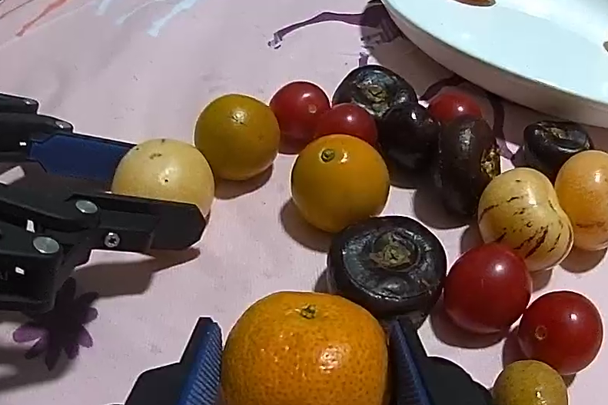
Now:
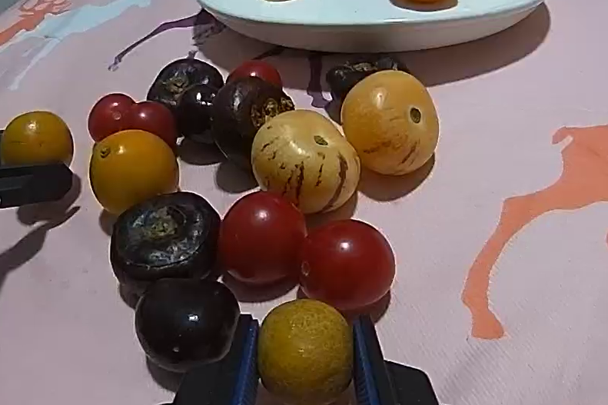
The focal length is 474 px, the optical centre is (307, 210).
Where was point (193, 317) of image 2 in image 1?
hidden
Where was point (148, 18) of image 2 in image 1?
[304, 1]
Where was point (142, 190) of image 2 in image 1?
[358, 206]
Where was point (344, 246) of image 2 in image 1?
[573, 317]
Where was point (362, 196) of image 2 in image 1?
[553, 262]
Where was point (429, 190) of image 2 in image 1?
[603, 270]
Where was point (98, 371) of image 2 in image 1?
hidden
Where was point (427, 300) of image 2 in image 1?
[606, 374]
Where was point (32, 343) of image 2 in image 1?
hidden
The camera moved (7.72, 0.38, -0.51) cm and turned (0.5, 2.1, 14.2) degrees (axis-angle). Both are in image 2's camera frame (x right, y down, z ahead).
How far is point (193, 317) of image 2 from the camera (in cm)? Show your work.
In image 1: hidden, so can't triangulate
Estimated depth ~ 13.1 cm
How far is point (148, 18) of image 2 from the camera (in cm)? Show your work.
In image 1: (304, 1)
Lens distortion: too large to triangulate
Estimated depth ~ 35.6 cm
